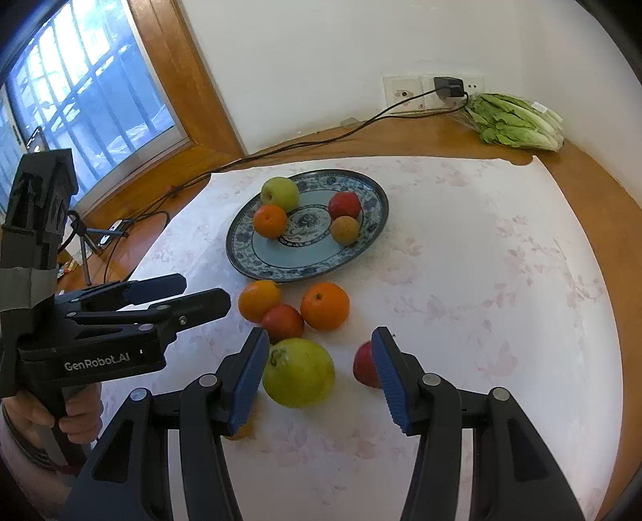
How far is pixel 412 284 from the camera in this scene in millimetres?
190

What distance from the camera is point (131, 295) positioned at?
0.155 metres

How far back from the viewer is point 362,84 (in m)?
0.404

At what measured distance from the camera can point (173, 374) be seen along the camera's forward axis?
0.187m

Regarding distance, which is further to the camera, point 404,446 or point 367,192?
point 367,192

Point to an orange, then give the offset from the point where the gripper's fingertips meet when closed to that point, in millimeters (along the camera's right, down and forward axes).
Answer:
[259, 299], offset (-49, -13, 54)

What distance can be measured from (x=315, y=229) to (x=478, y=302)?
0.557 feet

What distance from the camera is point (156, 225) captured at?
1.356 feet

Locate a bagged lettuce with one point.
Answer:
[515,120]

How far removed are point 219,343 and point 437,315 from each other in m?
0.181

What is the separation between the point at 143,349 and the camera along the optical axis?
0.079m

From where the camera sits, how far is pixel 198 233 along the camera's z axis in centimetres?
32.1

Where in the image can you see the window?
[80,92]

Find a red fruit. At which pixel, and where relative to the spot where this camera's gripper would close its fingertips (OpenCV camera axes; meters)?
(344, 204), offset (0.021, -0.098, 0.100)

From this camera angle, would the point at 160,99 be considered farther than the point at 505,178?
Yes

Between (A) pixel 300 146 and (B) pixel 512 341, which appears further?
(A) pixel 300 146

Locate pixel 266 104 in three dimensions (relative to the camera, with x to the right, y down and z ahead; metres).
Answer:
(-0.114, -0.338, 0.418)

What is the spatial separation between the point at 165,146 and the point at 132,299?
558mm

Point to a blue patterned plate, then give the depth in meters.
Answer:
(257,256), 0.247 meters

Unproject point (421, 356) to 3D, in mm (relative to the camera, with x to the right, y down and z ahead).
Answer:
(68, 59, 152)

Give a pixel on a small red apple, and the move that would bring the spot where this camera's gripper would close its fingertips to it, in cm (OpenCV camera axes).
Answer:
(364, 365), offset (2.4, 2.0, 0.7)

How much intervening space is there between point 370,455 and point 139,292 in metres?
0.207

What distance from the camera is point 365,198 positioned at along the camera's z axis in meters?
0.259
